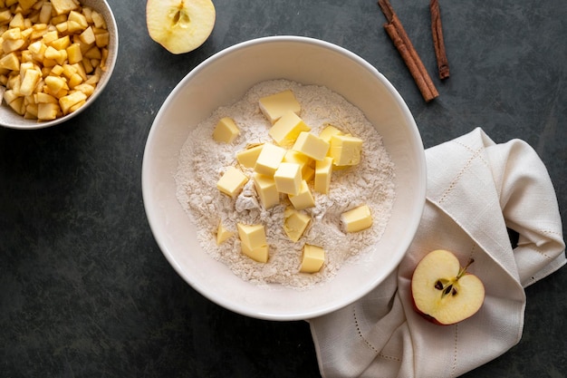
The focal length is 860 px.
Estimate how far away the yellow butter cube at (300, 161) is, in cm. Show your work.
Endpoints: (285, 153), (312, 167)
Real size ≈ 2.7 cm
Apparent size = √((312 - 285)² + (167 - 153)²) = 30 px
Distance = focal length · real size / apparent size = 860 · 2.7 / 30 = 77.4 cm
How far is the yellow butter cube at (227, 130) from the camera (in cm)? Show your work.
Endpoints: (213, 130), (239, 130)
Real size ≈ 2.5 cm
Apparent size = 239 - 213 = 26 px
Distance = focal length · real size / apparent size = 860 · 2.5 / 26 = 82.7 cm
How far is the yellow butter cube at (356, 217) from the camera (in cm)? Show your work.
Endpoints: (340, 224), (371, 215)
Real size ≈ 3.0 cm
Apparent size = √((371 - 340)² + (224 - 215)²) = 32 px
Distance = focal length · real size / apparent size = 860 · 3.0 / 32 = 80.6 cm
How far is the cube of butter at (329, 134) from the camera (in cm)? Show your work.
Endpoints: (328, 124), (342, 135)
Real size ≈ 1.6 cm
Apparent size = √((342 - 328)² + (135 - 124)²) = 18 px
Distance = focal length · real size / apparent size = 860 · 1.6 / 18 = 76.4 cm
